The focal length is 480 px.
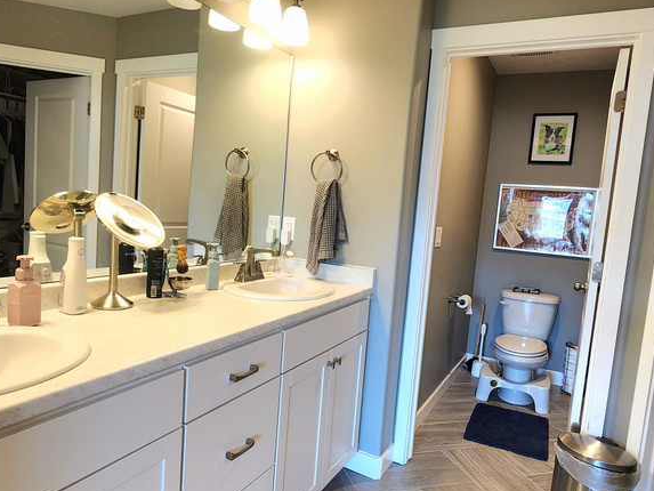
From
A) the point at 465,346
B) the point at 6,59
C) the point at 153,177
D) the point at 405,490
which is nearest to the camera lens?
the point at 6,59

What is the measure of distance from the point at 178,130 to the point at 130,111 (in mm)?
254

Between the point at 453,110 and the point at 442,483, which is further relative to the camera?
the point at 453,110

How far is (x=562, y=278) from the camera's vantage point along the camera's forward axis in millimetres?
3753

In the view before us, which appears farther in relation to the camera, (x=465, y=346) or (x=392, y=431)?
(x=465, y=346)

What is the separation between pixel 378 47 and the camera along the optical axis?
2.17m

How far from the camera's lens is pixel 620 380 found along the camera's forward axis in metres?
1.96

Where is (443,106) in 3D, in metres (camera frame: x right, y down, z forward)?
(0.54, -0.64, 2.27)

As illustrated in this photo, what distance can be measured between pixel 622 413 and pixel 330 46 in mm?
2032

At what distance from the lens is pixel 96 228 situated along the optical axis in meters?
1.59

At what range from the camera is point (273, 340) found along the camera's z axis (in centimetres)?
150

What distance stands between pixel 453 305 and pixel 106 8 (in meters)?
2.78

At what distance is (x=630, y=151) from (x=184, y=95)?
1759mm

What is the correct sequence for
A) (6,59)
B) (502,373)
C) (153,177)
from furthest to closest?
(502,373) > (153,177) > (6,59)

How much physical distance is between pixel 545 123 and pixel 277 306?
118 inches

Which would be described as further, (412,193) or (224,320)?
(412,193)

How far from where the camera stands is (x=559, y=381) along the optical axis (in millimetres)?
3735

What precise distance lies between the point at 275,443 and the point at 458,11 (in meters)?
1.98

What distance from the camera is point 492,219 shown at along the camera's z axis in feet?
13.0

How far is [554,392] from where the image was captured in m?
3.63

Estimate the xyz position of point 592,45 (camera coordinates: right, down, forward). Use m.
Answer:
(1.07, -0.80, 1.99)

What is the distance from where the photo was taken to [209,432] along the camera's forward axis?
1244 millimetres

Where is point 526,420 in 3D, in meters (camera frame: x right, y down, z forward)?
(1.27, 1.12, 3.07)
